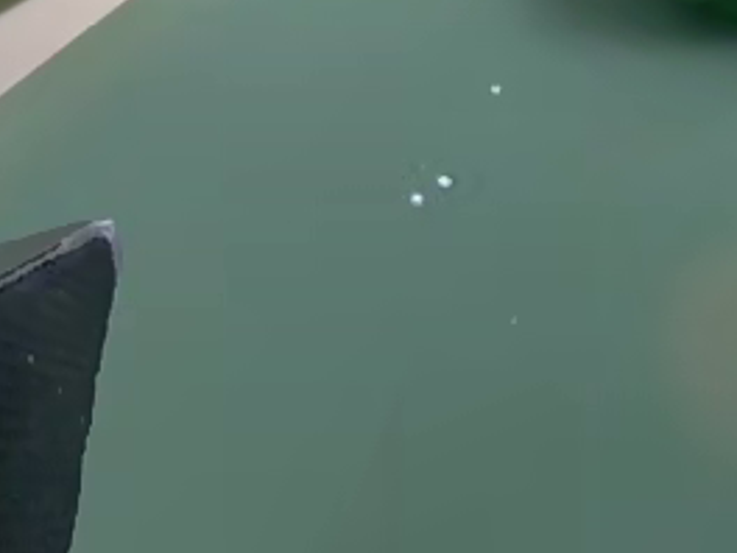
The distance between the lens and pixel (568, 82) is 225 mm.
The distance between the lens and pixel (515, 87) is 224 mm.
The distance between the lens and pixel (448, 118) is 218 mm.
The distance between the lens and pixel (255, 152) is 211 mm.
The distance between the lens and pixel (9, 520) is 78 mm.
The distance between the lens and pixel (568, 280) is 192 mm.
